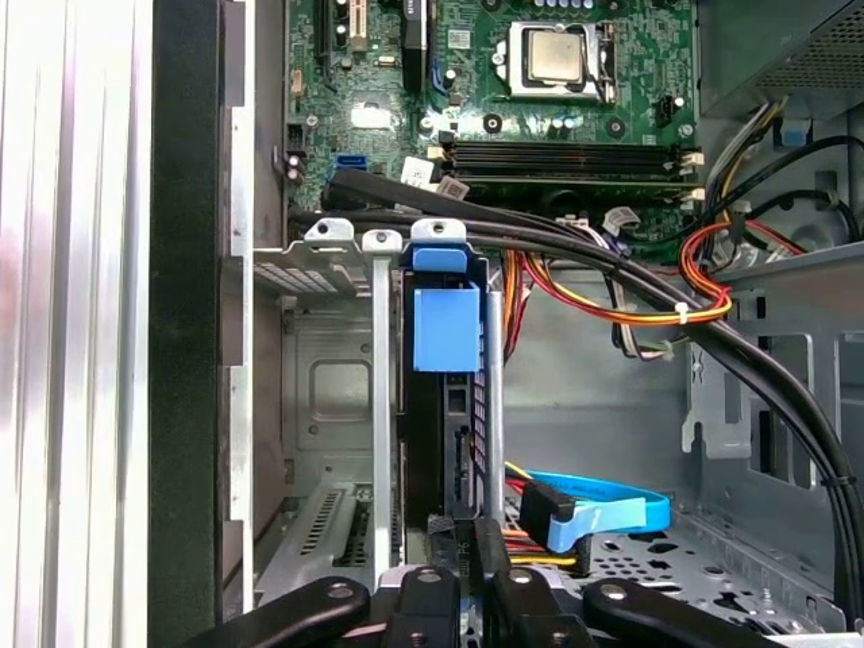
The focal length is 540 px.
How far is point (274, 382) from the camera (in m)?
0.294
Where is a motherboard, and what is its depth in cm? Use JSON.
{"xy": [554, 107], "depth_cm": 31.8}
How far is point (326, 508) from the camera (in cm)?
27.1
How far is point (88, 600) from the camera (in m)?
0.311
